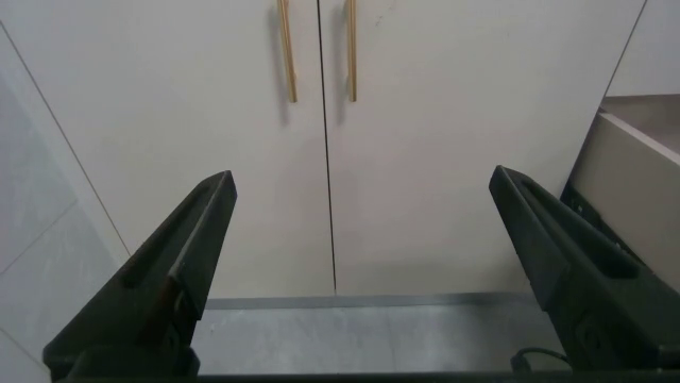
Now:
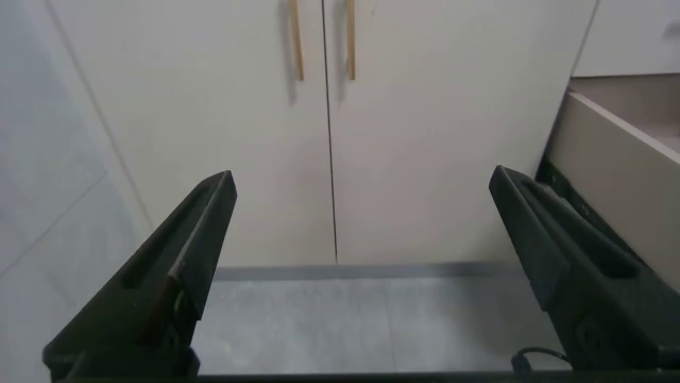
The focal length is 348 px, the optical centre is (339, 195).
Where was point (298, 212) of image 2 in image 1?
[292, 240]
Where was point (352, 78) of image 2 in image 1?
[353, 97]
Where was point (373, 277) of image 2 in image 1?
[375, 304]
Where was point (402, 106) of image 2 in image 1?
[410, 129]
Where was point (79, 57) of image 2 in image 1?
[36, 74]
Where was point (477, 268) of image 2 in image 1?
[488, 296]
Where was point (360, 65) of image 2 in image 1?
[363, 83]
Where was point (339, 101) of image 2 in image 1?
[338, 123]
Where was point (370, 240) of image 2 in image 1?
[372, 270]
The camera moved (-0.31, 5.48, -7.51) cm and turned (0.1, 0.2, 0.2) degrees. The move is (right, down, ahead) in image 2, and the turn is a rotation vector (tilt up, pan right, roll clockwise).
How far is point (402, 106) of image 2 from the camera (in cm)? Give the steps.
Same point in image 1: (410, 129)
Lens distortion: small
With the camera's turn undone = (410, 129) rotated by (-0.1, -0.2, -0.2) degrees = (408, 129)
Parallax in y = 129 - 106 = 23 px
Pixels from centre = 129 - 195 = -66 px
Depth = (focal length * move down - pixels from centre * move ahead) / parallax = (348 * 5.48 - (-66) * (-7.51)) / 23 = (1907.04 - 495.66) / 23 = 1411.38 / 23 = 61.4 cm
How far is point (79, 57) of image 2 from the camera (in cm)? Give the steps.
Same point in image 1: (36, 74)
Lens distortion: small
With the camera's turn undone = (36, 74) rotated by (-0.1, -0.2, -0.2) degrees = (34, 75)
Parallax in x = 34 - 79 = -45 px
Pixels from centre = 34 - 339 = -305 px
Depth = (focal length * move right - pixels from centre * move ahead) / parallax = (348 * (-0.31) - (-305) * (-7.51)) / (-45) = (-107.88 - 2290.55) / (-45) = -2398.43 / (-45) = 53.3 cm
